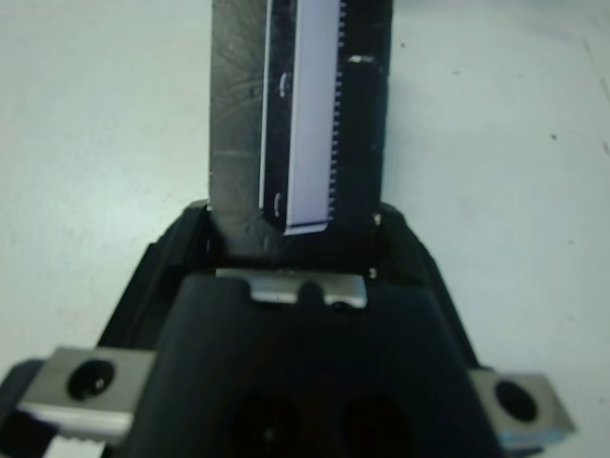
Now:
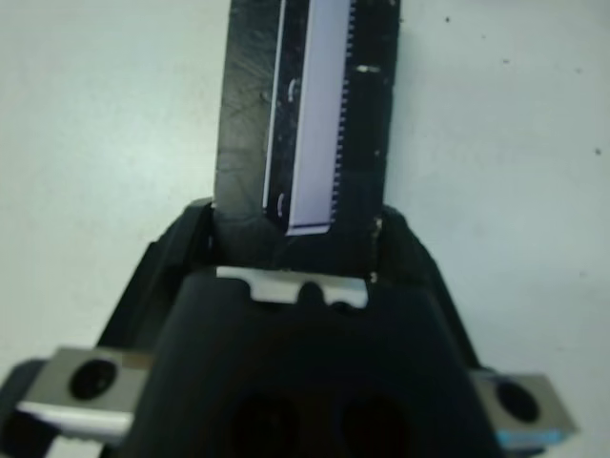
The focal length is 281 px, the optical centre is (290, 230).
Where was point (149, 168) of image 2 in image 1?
[142, 172]
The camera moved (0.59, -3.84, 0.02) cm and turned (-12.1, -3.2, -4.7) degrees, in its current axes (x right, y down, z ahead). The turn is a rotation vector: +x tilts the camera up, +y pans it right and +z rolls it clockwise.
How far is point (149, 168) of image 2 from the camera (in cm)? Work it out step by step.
Match in image 1: (142, 172)
Lens distortion: small
With the camera's turn undone = (142, 172) rotated by (12.1, 3.2, 4.7) degrees = (159, 97)
Shift in y = 97 − 168 = -71 px
Pixels from centre = 97 − 230 = -133 px
Depth = (focal length × move down − pixels from centre × move ahead) / shift = (281 × (-3.84) − (-133) × 0.02) / (-71) = (-1079.04 − (-2.66)) / (-71) = -1076.38 / (-71) = 15.2 cm
